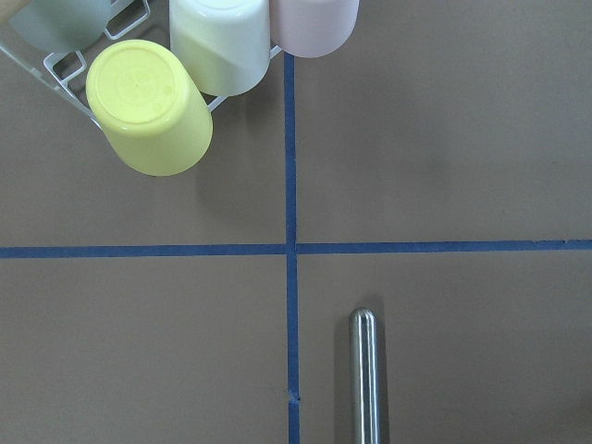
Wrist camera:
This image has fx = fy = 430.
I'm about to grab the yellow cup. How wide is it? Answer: 2.3 inches
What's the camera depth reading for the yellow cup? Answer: 9.6 inches
